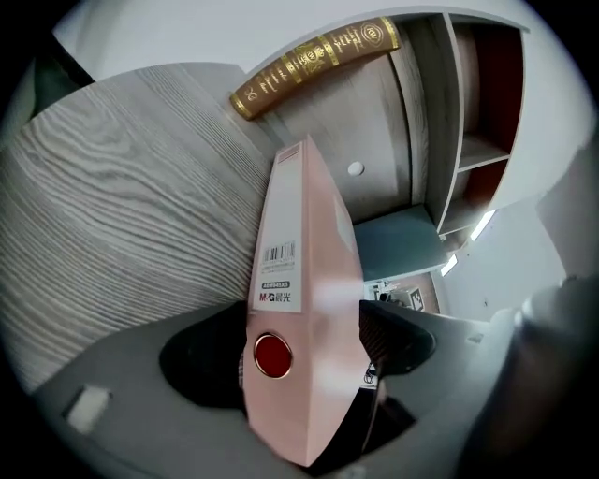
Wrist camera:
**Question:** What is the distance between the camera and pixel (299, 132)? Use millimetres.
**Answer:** about 300 millimetres

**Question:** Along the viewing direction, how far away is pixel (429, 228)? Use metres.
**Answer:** about 0.385 metres

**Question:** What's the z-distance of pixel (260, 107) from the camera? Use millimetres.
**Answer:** about 141 millimetres

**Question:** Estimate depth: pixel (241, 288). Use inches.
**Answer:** about 4.0 inches

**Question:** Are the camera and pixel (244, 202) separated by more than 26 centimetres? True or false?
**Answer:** false

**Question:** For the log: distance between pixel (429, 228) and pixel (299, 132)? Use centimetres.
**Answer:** about 50.5 centimetres

